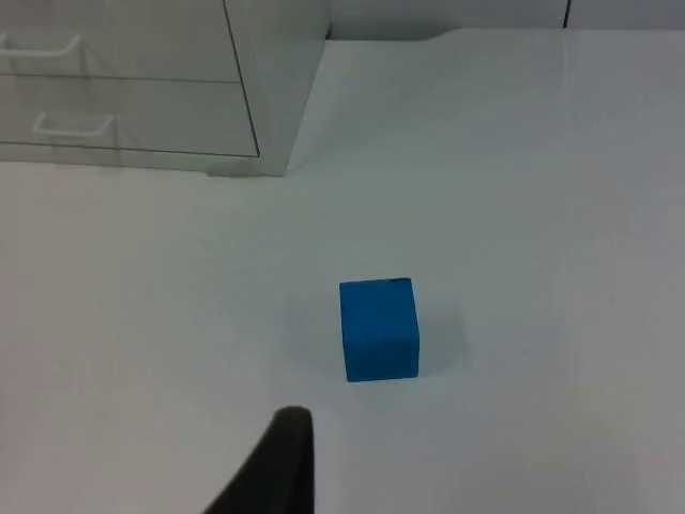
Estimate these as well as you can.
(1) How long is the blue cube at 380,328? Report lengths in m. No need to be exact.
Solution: The estimated length of the blue cube at 380,328 is 0.07m.
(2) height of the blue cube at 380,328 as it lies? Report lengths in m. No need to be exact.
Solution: The blue cube at 380,328 rises 0.05m from the table.
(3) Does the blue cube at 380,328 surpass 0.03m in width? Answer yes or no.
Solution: Yes
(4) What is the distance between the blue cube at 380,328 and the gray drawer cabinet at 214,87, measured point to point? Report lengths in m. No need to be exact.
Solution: As the crow flies, the blue cube at 380,328 to the gray drawer cabinet at 214,87 is 0.24m.
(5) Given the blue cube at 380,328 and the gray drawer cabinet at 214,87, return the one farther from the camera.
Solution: Of the blue cube at 380,328 and the gray drawer cabinet at 214,87, the one sitting further away is the gray drawer cabinet.
